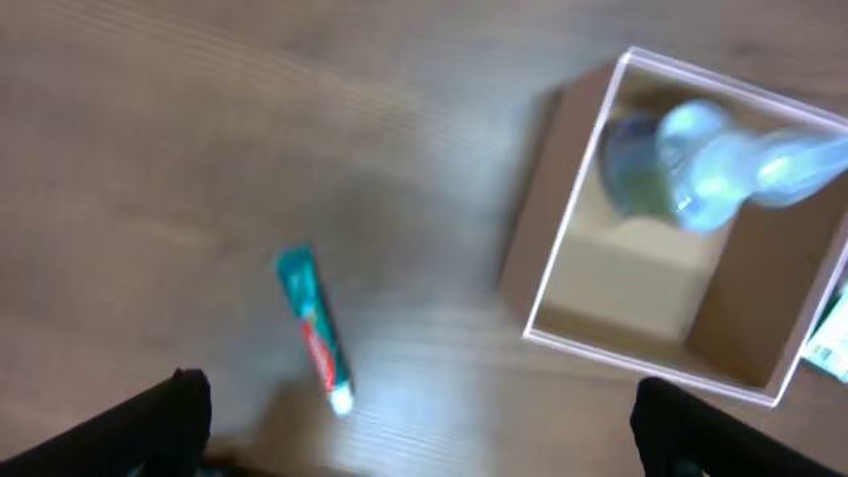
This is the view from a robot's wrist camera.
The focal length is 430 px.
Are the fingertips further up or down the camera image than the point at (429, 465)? Up
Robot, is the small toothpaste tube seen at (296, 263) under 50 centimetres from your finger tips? Yep
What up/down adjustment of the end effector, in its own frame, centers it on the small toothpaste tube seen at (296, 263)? Down by 10.7 centimetres
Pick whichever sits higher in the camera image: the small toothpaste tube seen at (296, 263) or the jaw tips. The small toothpaste tube seen at (296, 263)
